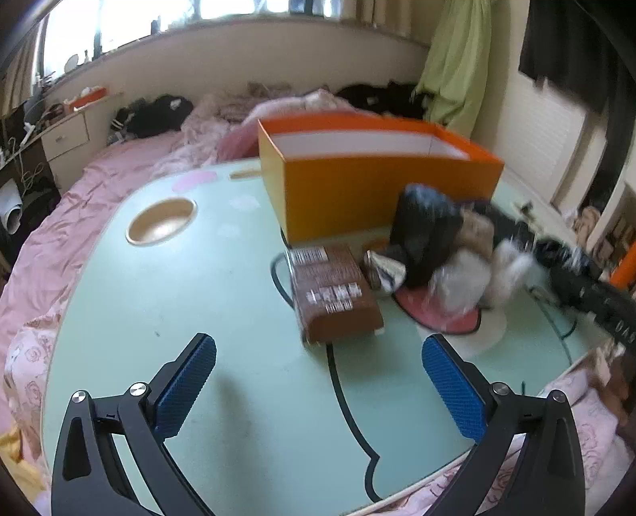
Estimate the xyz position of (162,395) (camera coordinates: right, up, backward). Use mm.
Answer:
(-51, -45, -59)

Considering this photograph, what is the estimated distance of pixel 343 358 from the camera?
0.395 ft

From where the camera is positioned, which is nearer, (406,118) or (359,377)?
(359,377)

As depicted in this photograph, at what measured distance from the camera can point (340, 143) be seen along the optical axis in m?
0.26

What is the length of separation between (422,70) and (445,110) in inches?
21.31

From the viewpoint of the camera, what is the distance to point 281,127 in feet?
0.76

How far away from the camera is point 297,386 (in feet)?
0.35

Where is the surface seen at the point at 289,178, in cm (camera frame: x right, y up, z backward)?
(-1.7, 4.9, -14.4)

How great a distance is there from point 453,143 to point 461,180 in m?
0.11

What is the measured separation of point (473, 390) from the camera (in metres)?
0.06

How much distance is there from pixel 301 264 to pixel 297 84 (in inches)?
54.09

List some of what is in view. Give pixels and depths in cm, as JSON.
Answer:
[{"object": "brown carton", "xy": [335, 294], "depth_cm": 12.6}, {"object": "table", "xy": [239, 298], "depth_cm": 14.6}, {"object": "orange box", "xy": [371, 174], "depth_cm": 16.0}]

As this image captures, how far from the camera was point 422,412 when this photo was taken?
97 millimetres

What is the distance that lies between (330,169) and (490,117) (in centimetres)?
118.4

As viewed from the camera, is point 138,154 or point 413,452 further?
point 138,154

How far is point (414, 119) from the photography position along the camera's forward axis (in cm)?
110.7

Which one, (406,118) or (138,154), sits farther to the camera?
(406,118)

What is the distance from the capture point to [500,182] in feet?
1.14
